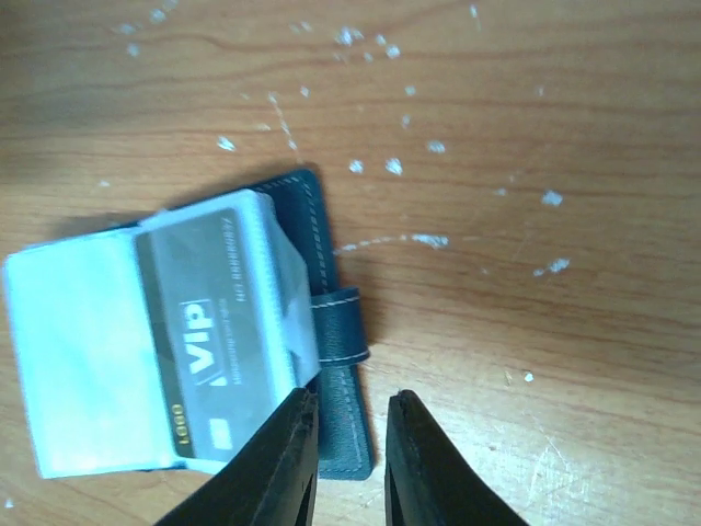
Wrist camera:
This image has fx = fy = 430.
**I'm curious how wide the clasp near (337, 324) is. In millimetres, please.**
Approximately 14 mm.

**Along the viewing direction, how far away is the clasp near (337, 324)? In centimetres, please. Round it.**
About 13 cm.

